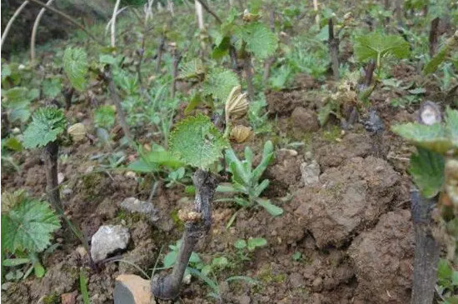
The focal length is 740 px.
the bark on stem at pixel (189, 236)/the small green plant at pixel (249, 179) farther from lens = small green plant
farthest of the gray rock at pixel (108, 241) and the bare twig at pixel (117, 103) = bare twig
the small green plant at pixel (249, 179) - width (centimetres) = 5.9
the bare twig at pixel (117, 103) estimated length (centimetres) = 9.0
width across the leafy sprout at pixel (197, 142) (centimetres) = 4.2
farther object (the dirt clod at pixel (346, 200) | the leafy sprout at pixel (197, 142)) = dirt clod
